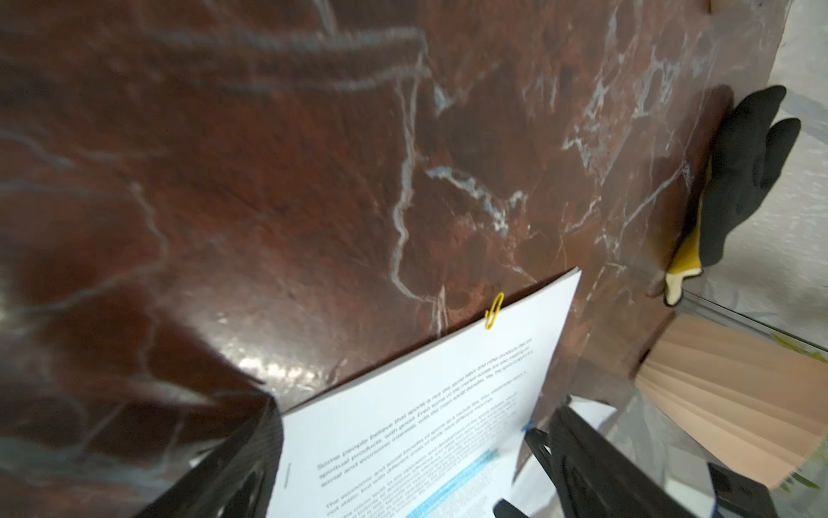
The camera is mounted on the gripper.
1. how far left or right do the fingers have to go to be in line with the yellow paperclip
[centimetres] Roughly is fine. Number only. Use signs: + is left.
-4
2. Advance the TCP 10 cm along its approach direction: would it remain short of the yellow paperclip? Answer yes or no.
No.
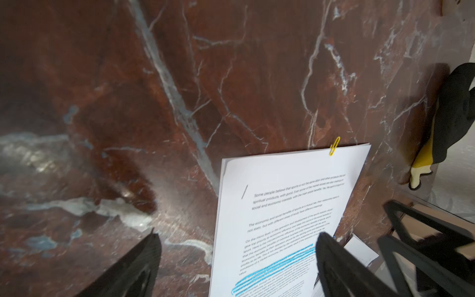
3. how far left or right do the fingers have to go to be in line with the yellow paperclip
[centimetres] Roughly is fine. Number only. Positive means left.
-11
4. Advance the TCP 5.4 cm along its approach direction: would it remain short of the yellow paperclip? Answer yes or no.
Yes.
